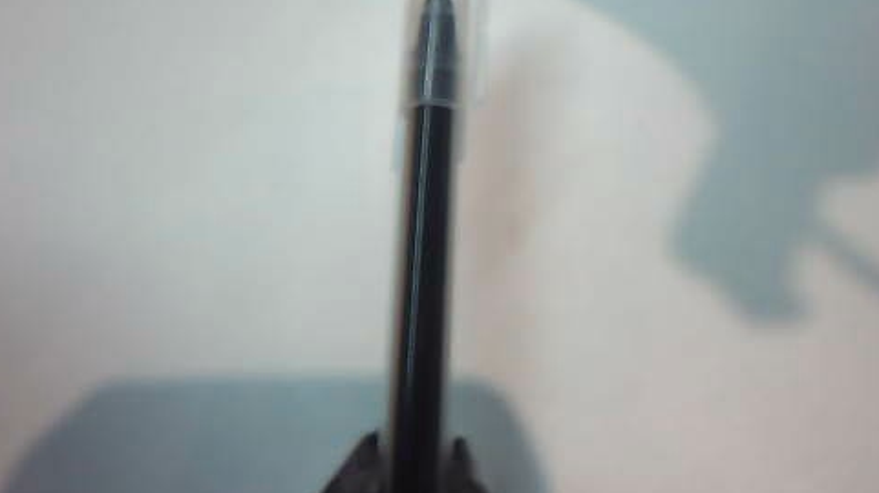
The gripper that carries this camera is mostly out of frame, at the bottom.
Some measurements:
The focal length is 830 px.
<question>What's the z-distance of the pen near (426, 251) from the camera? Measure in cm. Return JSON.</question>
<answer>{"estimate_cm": 10.9}</answer>
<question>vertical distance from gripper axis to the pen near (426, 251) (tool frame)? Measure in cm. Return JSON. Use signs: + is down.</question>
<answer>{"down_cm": -1.4}</answer>
